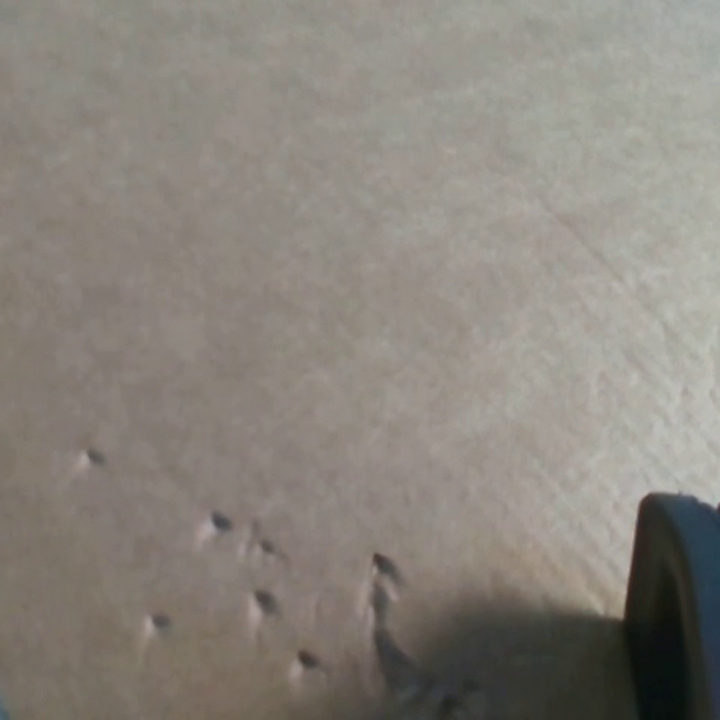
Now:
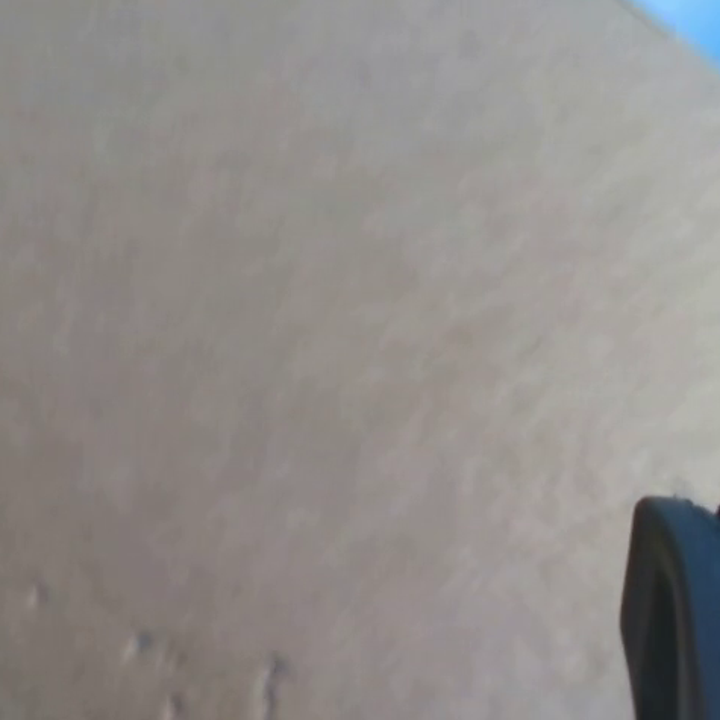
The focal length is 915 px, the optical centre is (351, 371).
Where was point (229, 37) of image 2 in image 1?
out of view
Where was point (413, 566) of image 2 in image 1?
[536, 468]
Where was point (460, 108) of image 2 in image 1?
out of view
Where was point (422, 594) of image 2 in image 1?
[549, 501]
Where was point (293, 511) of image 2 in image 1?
[394, 393]
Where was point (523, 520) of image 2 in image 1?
[658, 430]
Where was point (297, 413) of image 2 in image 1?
[394, 287]
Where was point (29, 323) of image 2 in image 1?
[79, 153]
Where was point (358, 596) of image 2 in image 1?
[475, 496]
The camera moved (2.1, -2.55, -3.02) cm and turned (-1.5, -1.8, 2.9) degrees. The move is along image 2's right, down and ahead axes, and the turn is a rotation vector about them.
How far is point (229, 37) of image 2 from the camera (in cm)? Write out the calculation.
In image 1: out of view, so can't triangulate
Depth ≈ 23.2 cm
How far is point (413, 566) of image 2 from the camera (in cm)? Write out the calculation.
In image 1: (536, 468)
Lens distortion: small
Corrected for the turn = (536, 468) rotated by (1.5, 1.8, -2.9) degrees = (570, 434)
Shift in x = 570 − 413 = 157 px
Pixels from centre = 570 − 351 = 219 px
Depth = (focal length × move right − pixels from centre × move ahead) / shift = (915 × 2.1 − 219 × (-3.02)) / 157 = (1921.5 − (-661.38)) / 157 = 2582.88 / 157 = 16.5 cm
